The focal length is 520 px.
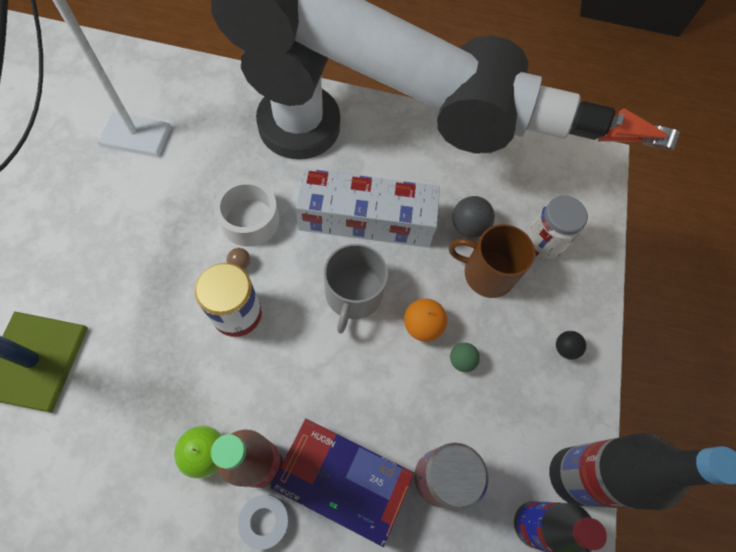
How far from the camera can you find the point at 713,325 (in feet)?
4.958

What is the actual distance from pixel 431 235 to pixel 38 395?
597mm

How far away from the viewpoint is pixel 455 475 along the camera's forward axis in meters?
0.605

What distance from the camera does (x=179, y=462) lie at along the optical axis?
64.9 cm

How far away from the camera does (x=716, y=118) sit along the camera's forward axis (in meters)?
1.813

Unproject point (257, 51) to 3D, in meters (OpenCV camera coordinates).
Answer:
(-0.149, -0.302, 0.697)

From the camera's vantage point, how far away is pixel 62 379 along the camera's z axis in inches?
28.24

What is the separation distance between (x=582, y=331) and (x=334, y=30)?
56.3cm

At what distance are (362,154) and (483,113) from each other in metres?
0.264

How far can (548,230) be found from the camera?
773 mm

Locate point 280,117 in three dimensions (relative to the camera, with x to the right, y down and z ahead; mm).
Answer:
(-143, -259, 847)

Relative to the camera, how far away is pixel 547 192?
2.931 ft

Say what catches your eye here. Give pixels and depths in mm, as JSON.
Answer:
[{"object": "can", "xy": [452, 477], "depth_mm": 604}, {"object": "ball", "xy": [473, 216], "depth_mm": 796}, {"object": "jar", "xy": [557, 226], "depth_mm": 756}]

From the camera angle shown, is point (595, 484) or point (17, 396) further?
point (17, 396)

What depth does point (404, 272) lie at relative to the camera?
82.1 cm

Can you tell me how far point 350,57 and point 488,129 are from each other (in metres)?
0.212

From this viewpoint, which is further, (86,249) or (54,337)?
(86,249)

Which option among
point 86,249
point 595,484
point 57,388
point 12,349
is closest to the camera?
point 595,484
